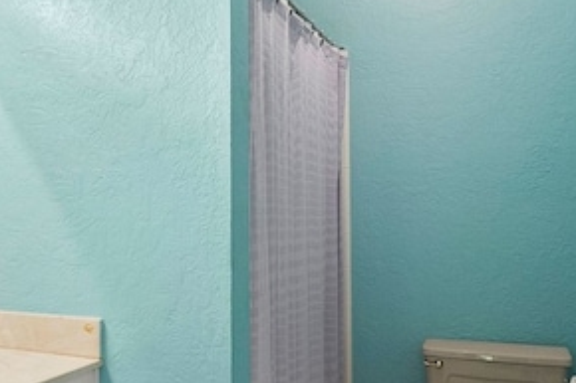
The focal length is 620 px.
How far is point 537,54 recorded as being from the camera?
2792 mm

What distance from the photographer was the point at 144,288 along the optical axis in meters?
1.52

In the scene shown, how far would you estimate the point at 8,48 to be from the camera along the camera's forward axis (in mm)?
1641

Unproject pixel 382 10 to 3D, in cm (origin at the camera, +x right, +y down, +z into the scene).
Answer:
(39, -81, 293)

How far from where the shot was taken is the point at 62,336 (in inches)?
61.0

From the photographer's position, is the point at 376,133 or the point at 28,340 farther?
the point at 376,133

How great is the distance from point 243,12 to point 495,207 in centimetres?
163

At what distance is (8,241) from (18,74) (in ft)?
1.56

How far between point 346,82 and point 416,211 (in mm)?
654

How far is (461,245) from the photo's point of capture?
112 inches

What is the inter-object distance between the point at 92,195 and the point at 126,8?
494mm

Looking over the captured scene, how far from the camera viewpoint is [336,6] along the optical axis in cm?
299

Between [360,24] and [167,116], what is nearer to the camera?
[167,116]

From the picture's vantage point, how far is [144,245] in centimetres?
152

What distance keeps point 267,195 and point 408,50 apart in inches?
53.5

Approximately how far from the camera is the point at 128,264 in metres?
1.53

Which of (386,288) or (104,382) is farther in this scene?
(386,288)

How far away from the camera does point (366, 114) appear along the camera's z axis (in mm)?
2949

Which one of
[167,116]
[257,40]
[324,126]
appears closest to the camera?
[167,116]

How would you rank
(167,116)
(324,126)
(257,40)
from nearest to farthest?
(167,116), (257,40), (324,126)

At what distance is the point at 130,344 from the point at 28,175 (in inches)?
21.5

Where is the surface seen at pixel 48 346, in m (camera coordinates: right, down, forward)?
(-0.64, 0.42, 1.56)

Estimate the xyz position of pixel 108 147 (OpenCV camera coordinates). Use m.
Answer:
(-0.47, -0.12, 1.55)
